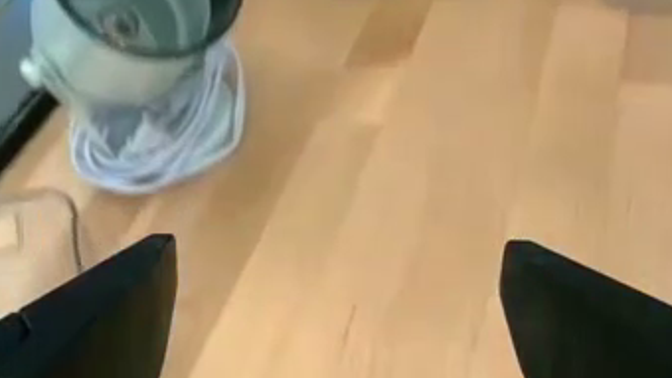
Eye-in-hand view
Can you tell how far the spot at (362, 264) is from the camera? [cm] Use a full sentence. The distance between the lens and the spot at (362, 264) is 36.8 centimetres.
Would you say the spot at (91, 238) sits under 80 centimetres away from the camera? yes
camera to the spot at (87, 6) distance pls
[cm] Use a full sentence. The camera sees the spot at (87, 6) at a depth of 40.0 centimetres.
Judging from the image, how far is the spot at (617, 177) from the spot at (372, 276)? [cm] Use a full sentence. A straight line from the spot at (617, 177) to the spot at (372, 276) would be 14.7 centimetres long.
